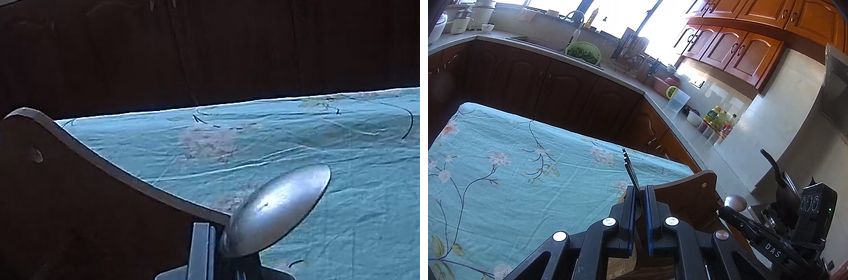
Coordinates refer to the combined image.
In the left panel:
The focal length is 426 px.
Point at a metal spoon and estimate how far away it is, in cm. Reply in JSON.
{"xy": [279, 212], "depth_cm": 9.8}
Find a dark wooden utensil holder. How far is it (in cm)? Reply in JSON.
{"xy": [66, 205], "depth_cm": 14.5}
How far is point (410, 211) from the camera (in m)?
0.285
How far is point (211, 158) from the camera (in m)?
0.387
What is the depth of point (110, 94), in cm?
140.8
